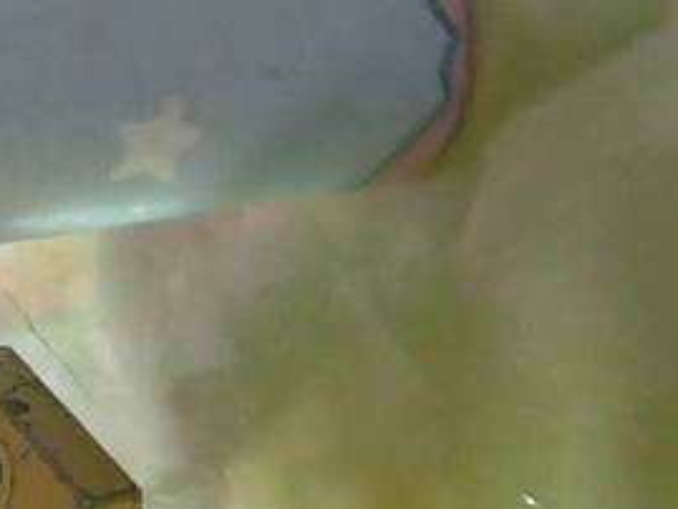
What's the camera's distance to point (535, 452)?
8.6 cm
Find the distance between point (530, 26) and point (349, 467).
5.2 cm
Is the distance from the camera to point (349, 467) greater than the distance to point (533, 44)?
yes
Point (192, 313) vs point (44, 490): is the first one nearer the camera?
no
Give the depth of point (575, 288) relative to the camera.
8.0 cm
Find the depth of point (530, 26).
7.8 cm
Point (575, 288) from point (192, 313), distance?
6.4 cm
